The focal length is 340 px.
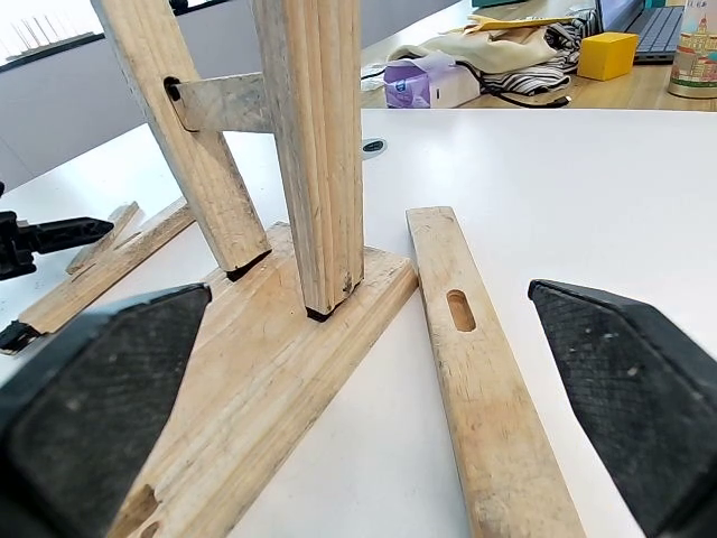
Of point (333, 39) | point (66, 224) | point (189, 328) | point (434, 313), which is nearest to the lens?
point (189, 328)

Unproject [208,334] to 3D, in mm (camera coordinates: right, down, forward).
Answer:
(-96, 31, 212)

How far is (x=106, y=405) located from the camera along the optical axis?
2.38 inches

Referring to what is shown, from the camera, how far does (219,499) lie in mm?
139

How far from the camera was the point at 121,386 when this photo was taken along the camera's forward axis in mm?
64

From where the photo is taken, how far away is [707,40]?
1.085 feet

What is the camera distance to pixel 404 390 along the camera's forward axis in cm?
17.7

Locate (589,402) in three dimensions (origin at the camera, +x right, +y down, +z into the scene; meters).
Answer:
(0.050, 0.026, 0.074)

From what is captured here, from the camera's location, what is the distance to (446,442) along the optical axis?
15.3cm

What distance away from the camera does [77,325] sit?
0.063 meters

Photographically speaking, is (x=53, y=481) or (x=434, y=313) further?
(x=434, y=313)

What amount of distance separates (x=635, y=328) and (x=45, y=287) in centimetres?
48.1

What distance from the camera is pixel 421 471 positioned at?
14.6 cm

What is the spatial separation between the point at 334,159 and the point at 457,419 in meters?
0.122

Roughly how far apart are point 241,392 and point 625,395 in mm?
160

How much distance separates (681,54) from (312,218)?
1.593ft

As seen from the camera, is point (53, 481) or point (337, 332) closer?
point (53, 481)

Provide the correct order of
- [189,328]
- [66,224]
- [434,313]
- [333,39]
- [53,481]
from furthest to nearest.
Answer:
[66,224] → [434,313] → [333,39] → [189,328] → [53,481]

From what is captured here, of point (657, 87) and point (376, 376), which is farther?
point (657, 87)

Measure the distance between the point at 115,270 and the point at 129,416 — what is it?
0.317m

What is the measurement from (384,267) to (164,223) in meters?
0.265

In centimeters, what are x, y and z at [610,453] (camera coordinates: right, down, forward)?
(5.0, 3.4, 6.8)

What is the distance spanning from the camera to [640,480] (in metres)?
0.061
